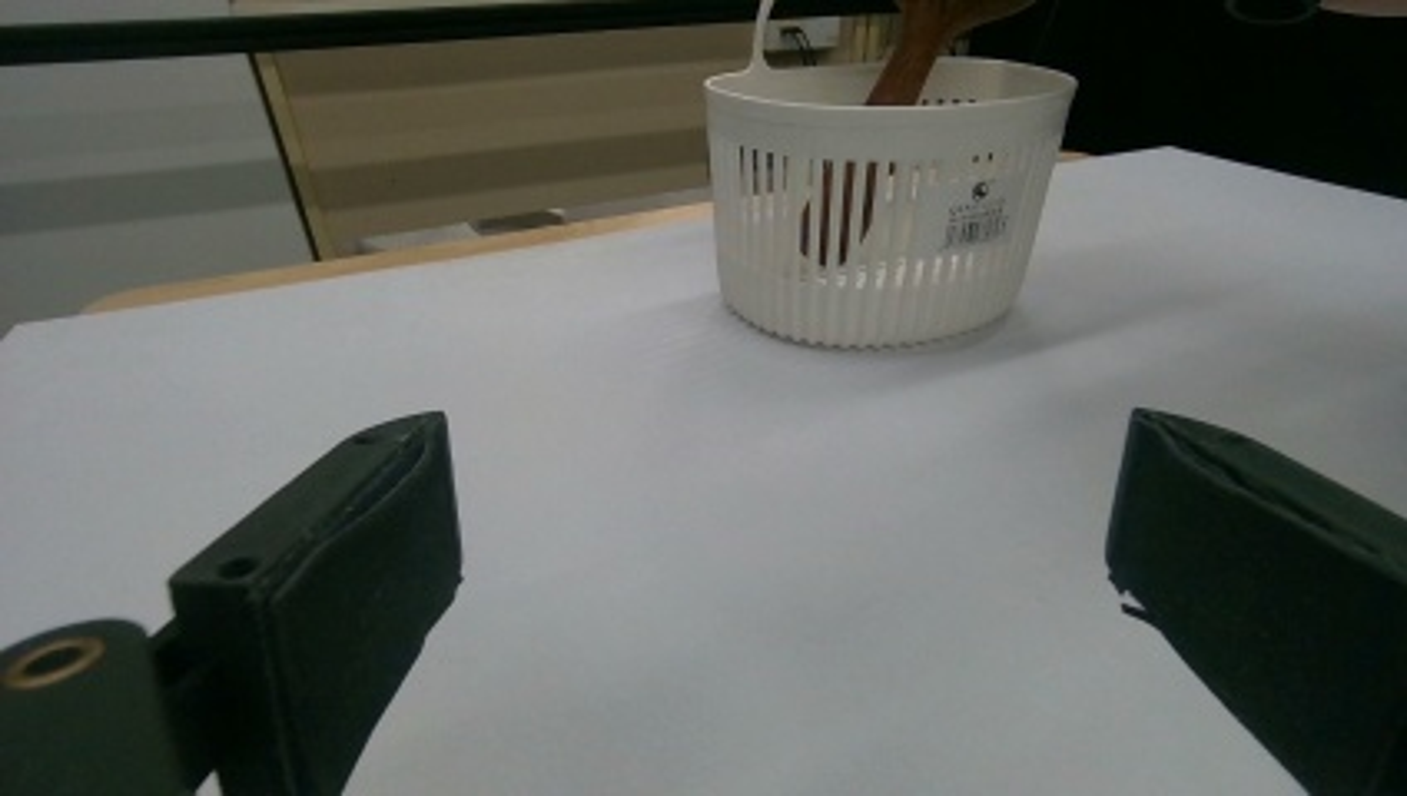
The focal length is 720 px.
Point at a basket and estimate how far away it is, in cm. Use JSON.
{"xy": [881, 213], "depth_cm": 27.6}
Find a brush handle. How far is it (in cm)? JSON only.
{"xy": [910, 58], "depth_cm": 31.4}
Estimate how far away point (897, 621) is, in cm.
18.8
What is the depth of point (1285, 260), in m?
0.392
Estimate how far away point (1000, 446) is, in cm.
25.3
